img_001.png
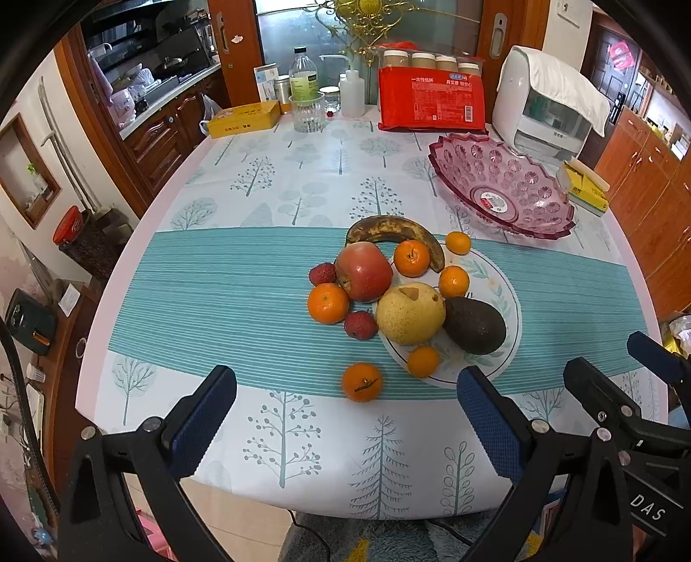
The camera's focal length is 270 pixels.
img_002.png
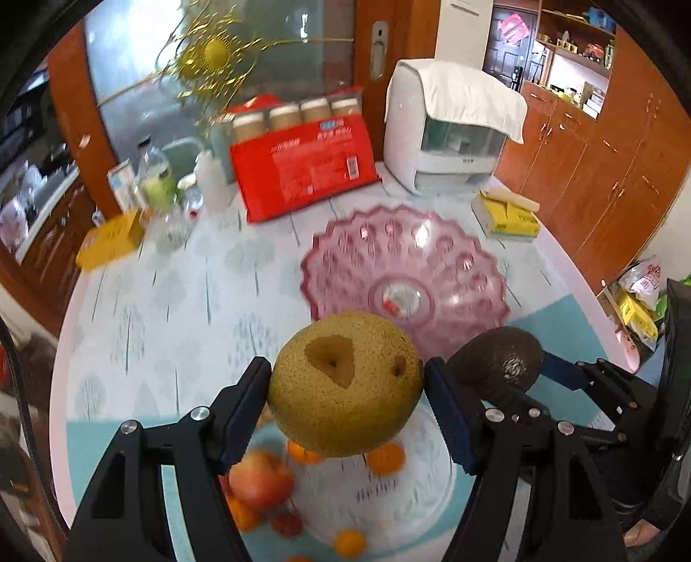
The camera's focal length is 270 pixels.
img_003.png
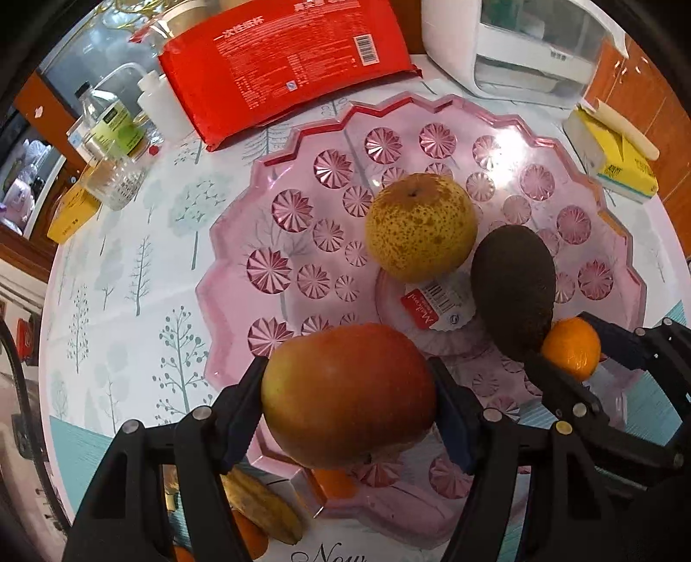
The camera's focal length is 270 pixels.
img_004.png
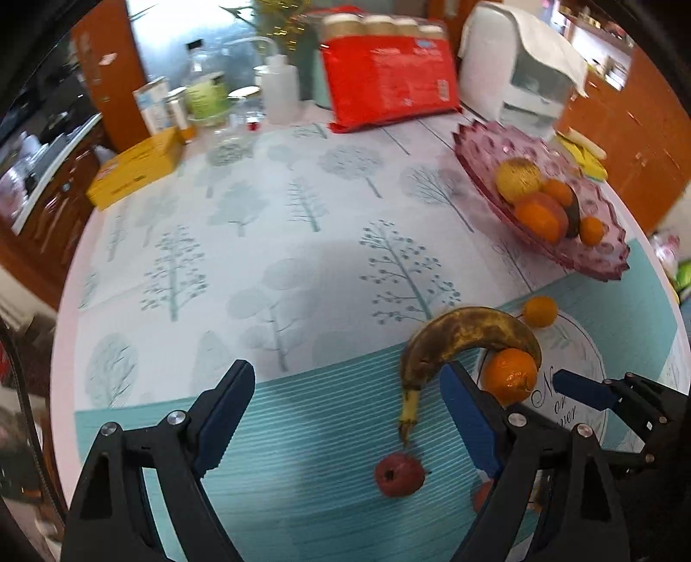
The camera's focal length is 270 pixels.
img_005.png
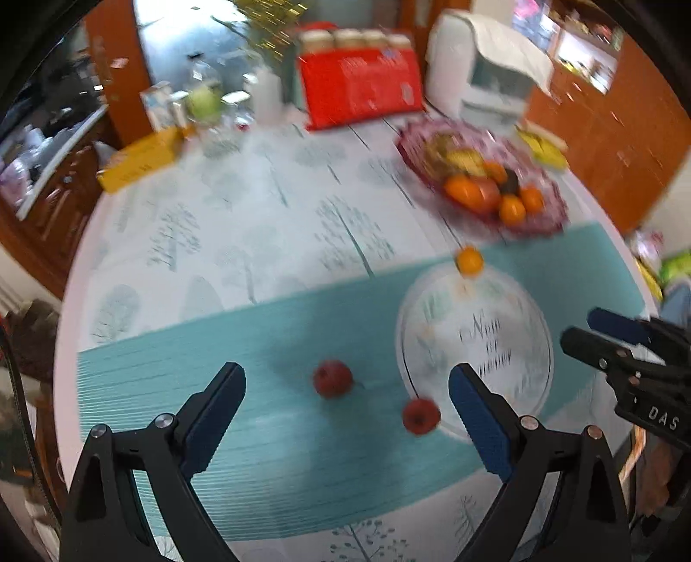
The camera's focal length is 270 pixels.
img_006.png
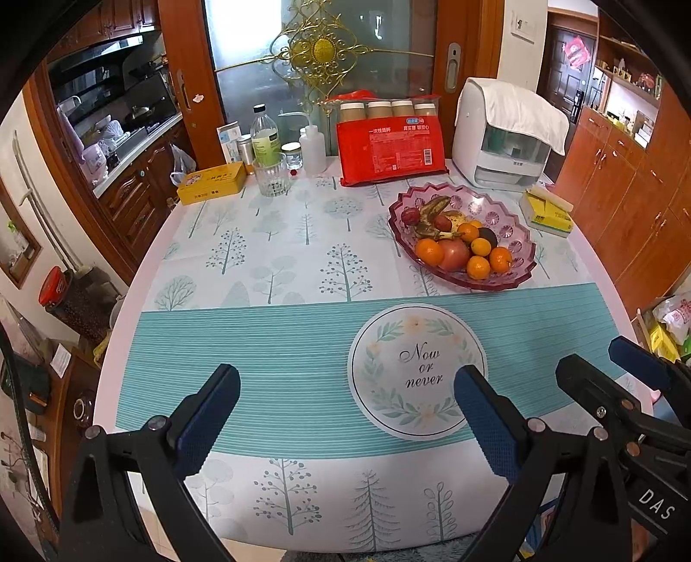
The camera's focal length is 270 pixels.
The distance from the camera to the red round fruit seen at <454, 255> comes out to 395 mm.
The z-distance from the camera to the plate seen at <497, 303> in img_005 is 273 mm.
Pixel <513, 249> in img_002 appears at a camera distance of 461 mm.
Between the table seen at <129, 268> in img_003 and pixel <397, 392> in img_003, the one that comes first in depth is pixel <397, 392> in img_003.
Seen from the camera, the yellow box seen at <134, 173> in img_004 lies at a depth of 300 mm.
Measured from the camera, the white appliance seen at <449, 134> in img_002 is 428 mm away.
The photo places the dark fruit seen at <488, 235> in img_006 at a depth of 417 mm.
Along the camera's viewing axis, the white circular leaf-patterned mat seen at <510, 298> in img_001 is 312 mm out.
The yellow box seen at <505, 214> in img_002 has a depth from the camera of 444 mm.
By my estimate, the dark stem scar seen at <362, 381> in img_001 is 239 mm from the camera.
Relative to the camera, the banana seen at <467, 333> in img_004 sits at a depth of 183 mm.
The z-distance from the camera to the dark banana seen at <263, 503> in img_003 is 126 mm.
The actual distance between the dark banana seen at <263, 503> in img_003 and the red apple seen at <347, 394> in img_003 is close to 129 mm.
